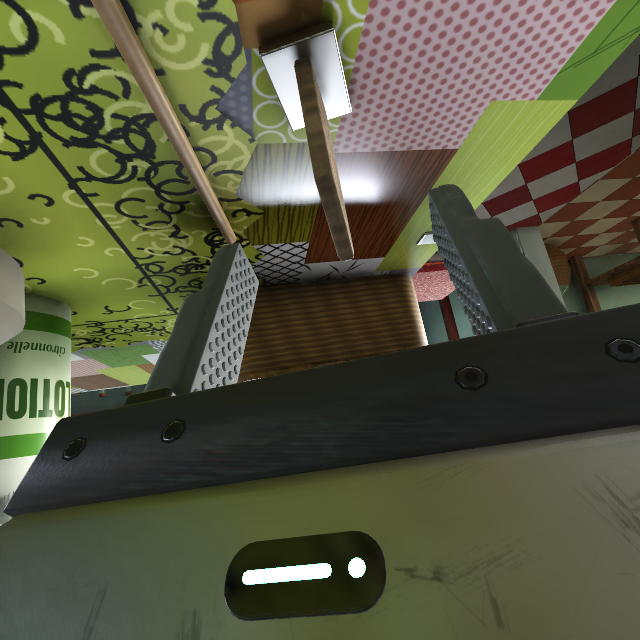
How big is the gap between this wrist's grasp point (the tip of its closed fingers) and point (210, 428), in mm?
100

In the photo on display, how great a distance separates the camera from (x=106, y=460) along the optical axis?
6.8cm

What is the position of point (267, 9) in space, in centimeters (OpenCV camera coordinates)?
(-2.2, -12.9, 16.2)

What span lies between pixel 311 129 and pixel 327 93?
4.8 centimetres

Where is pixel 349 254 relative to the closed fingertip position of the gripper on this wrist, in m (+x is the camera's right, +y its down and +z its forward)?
(0.008, 0.000, 0.036)

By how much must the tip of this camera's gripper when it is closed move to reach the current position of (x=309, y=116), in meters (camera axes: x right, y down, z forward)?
(-0.011, -0.058, 0.020)

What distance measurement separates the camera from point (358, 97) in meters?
0.213

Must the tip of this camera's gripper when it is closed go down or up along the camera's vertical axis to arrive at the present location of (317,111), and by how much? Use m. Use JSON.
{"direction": "up", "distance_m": 0.060}

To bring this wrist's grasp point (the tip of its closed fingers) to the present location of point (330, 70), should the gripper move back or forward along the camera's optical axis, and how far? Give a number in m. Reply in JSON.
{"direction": "forward", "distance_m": 0.039}

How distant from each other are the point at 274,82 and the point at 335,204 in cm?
7.4

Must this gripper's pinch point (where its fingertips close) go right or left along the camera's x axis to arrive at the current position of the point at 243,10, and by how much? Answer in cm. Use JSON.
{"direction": "left", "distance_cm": 3.8}

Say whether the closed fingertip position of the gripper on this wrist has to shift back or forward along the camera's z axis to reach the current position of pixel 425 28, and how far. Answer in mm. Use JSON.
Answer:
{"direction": "forward", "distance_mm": 32}

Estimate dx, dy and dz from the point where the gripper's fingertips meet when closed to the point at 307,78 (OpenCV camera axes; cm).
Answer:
(-1.2, -7.7, 2.5)

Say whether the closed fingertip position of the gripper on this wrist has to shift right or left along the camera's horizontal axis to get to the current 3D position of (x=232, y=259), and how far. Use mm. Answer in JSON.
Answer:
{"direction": "left", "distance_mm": 38}

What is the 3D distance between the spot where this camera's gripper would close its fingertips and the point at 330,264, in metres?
0.278

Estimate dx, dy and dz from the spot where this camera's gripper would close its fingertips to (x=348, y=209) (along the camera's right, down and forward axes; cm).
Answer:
(1.7, -6.1, 17.4)

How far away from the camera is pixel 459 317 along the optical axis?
269.4 centimetres

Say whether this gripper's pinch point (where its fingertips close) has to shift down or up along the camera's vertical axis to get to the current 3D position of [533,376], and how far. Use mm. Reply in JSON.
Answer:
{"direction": "down", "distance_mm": 39}

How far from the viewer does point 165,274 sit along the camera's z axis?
0.381 meters
